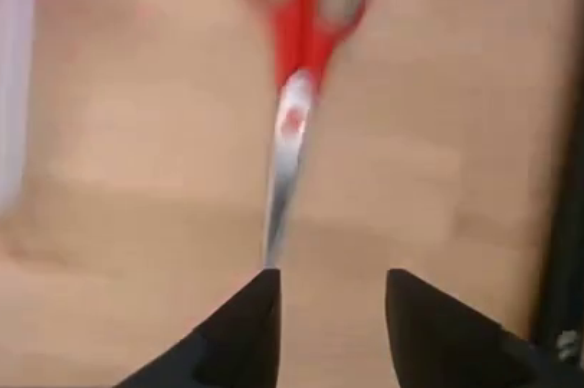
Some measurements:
Query: how far is the red-handled scissors at pixel x=301, y=35 off the gripper centerline, left or right?
Result: That's 0.7 centimetres to the left.
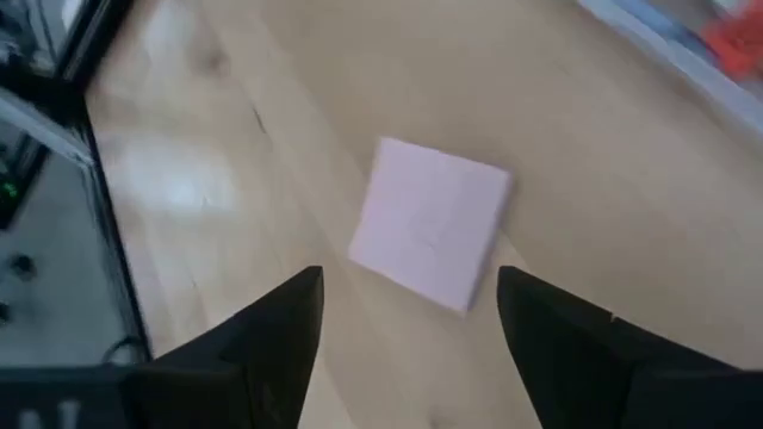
Query: how far is the notepad off the gripper centerline, left or right?
Result: That's 1.8 centimetres to the right.
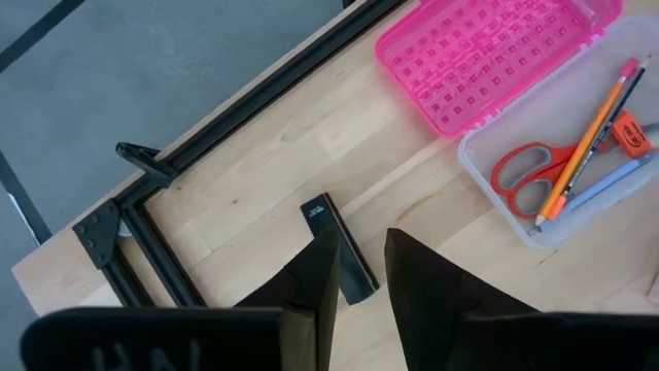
Query: how far is the slim pen at pixel x=602, y=180 off the gripper centerline, left or right?
Result: That's 27.3 centimetres to the right.
